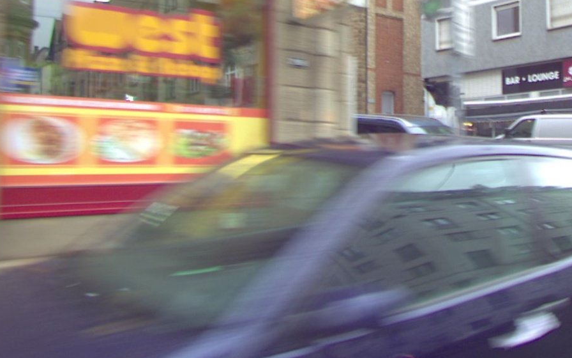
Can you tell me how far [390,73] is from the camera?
34037mm

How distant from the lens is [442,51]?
27603 millimetres

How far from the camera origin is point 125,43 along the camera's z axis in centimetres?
646

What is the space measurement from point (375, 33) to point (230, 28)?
27.1m

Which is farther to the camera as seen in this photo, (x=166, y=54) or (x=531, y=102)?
(x=531, y=102)

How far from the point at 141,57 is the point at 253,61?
1.38 m

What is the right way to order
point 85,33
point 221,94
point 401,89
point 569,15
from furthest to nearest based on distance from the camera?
point 401,89 > point 569,15 > point 221,94 > point 85,33

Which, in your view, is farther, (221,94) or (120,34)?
(221,94)

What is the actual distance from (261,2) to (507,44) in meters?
19.8

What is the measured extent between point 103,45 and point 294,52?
204 centimetres

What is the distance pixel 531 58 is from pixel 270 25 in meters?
19.2

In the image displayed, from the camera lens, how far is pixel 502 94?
25.2 meters

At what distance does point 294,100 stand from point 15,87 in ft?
9.10

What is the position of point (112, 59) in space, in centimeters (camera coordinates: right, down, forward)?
(-167, -113, 641)

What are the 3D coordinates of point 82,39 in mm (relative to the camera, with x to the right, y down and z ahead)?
(-1903, -1276, 6239)

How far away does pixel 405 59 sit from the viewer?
3455 cm

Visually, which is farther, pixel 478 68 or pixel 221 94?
pixel 478 68

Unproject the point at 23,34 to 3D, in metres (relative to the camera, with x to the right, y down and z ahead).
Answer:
(-2.48, -1.34, 6.36)

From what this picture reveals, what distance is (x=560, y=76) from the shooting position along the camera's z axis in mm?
22750

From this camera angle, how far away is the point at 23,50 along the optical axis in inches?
250

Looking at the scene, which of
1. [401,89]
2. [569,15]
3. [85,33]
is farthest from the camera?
[401,89]

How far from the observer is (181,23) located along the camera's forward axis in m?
6.78

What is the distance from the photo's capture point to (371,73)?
109 feet
